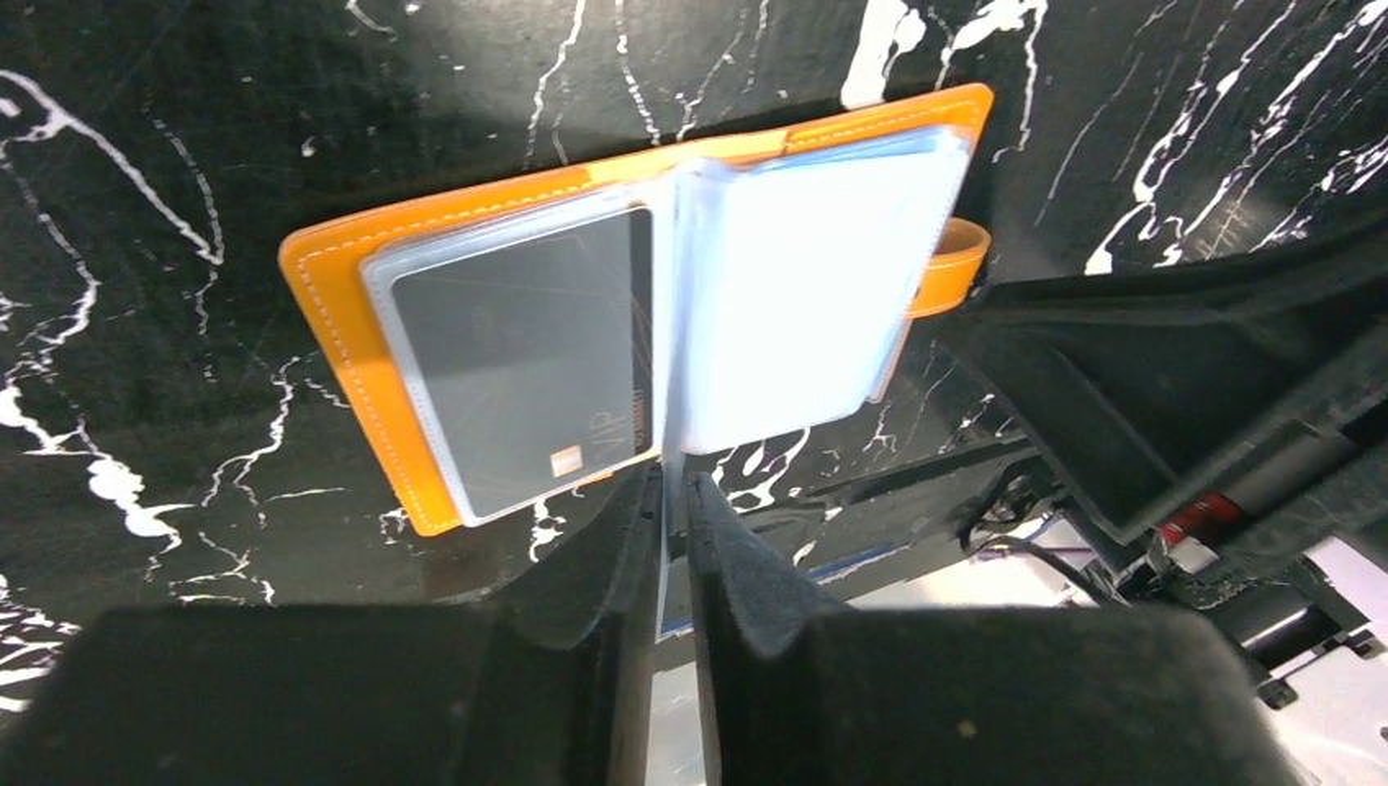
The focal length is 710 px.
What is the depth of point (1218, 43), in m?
0.197
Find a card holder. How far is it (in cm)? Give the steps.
Pixel: (619, 310)
Opposite edges: (343, 388), (937, 240)
Size in the image = √((937 - 343)² + (388 - 240)²) = 612 px
Actual size ≈ 14.3 cm
Distance = focal length · actual size / size in the image = 710 · 14.3 / 612 = 16.6 cm
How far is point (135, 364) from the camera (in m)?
0.129
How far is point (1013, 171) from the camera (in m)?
0.200
